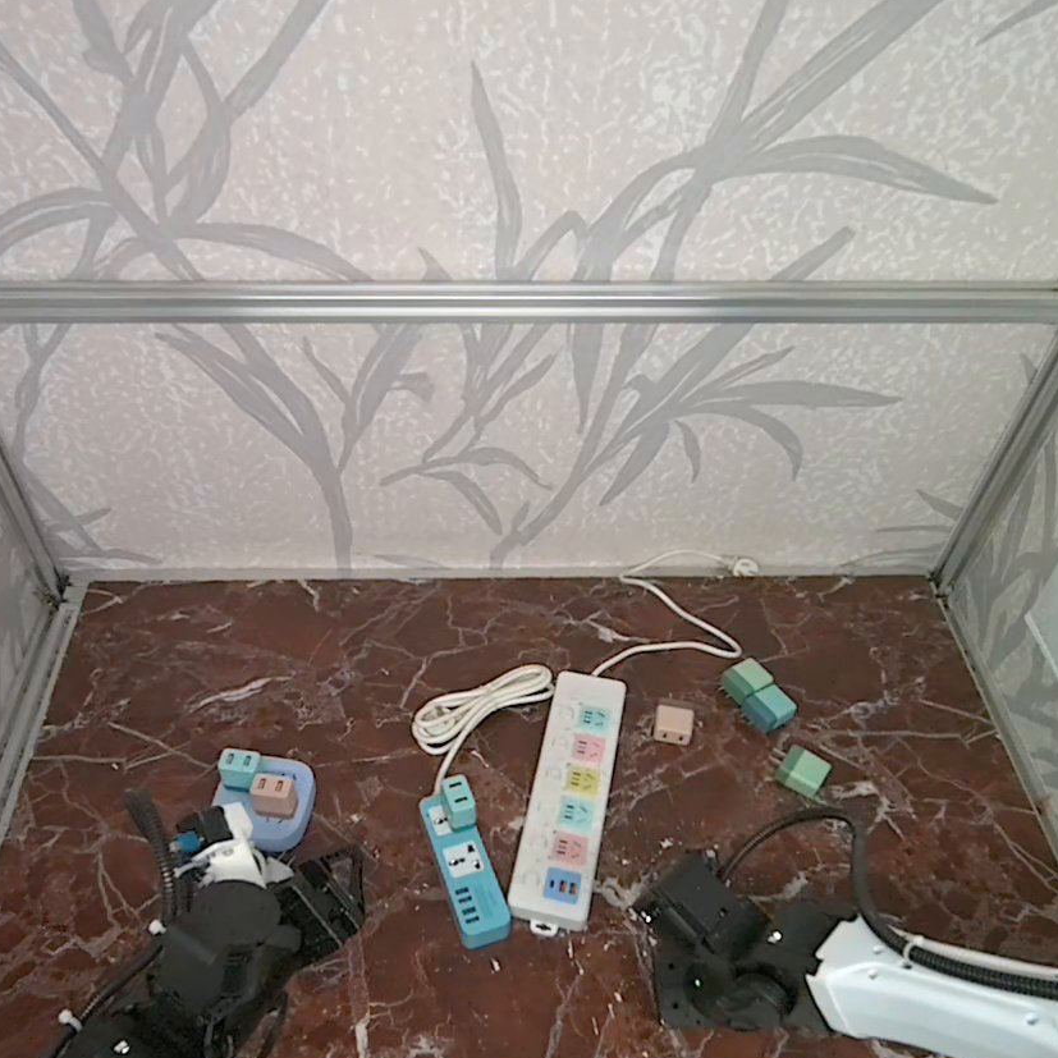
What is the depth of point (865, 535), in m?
1.258
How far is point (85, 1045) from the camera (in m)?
0.586
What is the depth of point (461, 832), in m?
0.971
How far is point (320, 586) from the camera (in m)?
1.258
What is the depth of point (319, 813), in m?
1.020
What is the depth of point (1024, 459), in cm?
111.0
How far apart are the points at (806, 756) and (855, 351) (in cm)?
45.6
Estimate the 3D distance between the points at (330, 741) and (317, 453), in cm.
35.1
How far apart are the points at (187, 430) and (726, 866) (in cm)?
77.9
